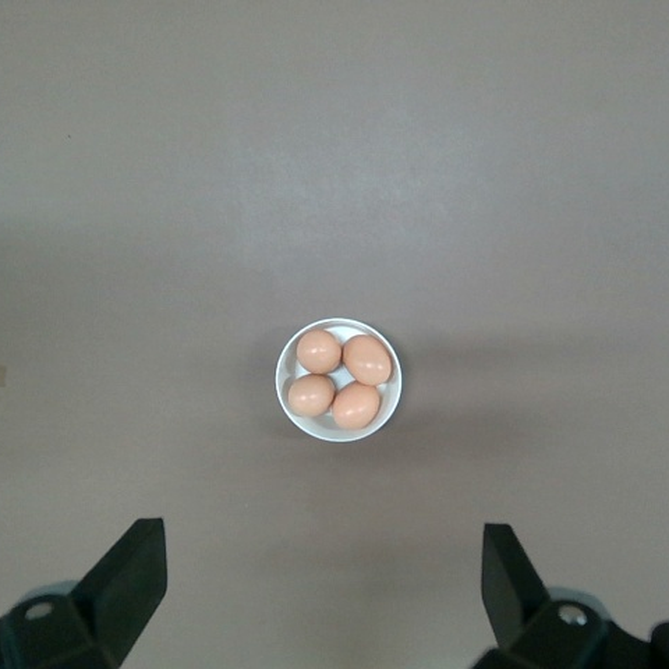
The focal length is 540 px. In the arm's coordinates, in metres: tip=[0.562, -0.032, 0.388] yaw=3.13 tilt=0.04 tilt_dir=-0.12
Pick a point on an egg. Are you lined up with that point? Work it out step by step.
Egg: pixel (365, 356)
Spot straight below the gripper: (363, 359)
Error right in the image: about 0.002 m
Error up in the image: about 0.003 m
Image right, in the arm's axes = (cos(yaw), sin(yaw)) = (cos(3.13), sin(3.13)) = (-1.000, 0.012)
Image up, in the arm's axes = (-sin(yaw), cos(yaw)) = (-0.012, -1.000)
Move = error right * image right + error up * image up = 0.002 * (-1.000, 0.012) + 0.003 * (-0.012, -1.000) = (-0.002, -0.003) m
Goal = tip + move = (0.562, -0.032) + (-0.002, -0.003) = (0.560, -0.035) m
Distance to move = sqrt((-0.002)^2 + (-0.003)^2) = 0.004 m
Lined up (within 0.02 m)? 0.004 < 0.02, so yes
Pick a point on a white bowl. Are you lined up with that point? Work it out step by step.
White bowl: pixel (343, 328)
Spot straight below the gripper: (363, 359)
Error right in the image: about -0.021 m
Error up in the image: about 0.027 m
Image right, in the arm's axes = (cos(yaw), sin(yaw)) = (cos(3.13), sin(3.13)) = (-1.000, 0.012)
Image up, in the arm's axes = (-sin(yaw), cos(yaw)) = (-0.012, -1.000)
Move = error right * image right + error up * image up = -0.021 * (-1.000, 0.012) + 0.027 * (-0.012, -1.000) = (0.021, -0.027) m
Goal = tip + move = (0.562, -0.032) + (0.021, -0.027) = (0.583, -0.059) m
Distance to move = sqrt(0.021^2 + (-0.027)^2) = 0.034 m
Lined up (within 0.02 m)? 0.034 >= 0.02, so no
